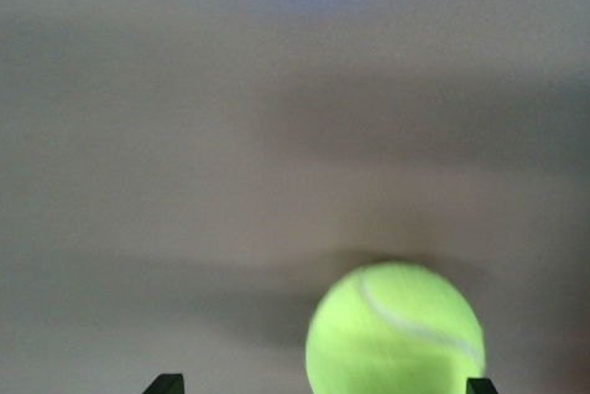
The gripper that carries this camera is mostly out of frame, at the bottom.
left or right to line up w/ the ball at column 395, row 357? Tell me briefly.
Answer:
It's right for the ball at column 395, row 357.
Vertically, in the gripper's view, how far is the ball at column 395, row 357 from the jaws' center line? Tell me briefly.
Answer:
Go 10 mm up.
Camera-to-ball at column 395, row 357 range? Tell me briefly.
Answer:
Estimated at 166 mm.
